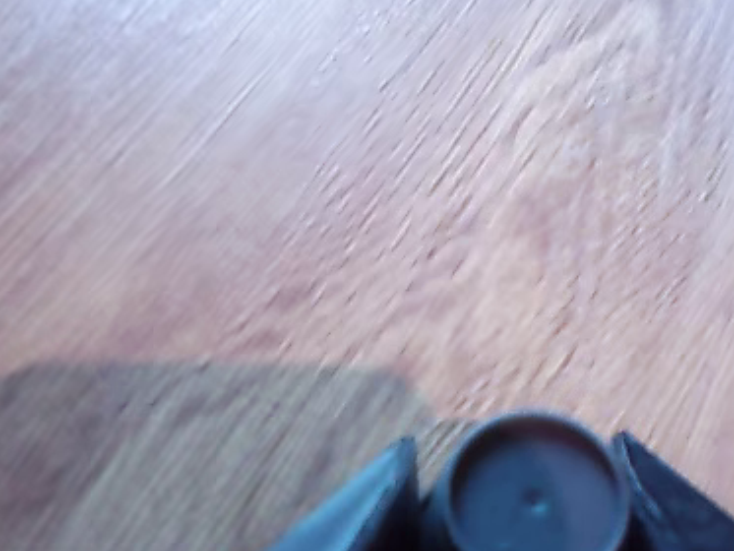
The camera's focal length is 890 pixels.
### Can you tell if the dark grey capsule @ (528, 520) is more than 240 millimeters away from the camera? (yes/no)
No

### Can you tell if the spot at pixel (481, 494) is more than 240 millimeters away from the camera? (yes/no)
No

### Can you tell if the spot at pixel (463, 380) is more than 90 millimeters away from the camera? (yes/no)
Yes

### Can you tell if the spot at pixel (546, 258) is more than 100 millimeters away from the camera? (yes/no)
Yes

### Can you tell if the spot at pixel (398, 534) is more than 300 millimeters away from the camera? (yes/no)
No

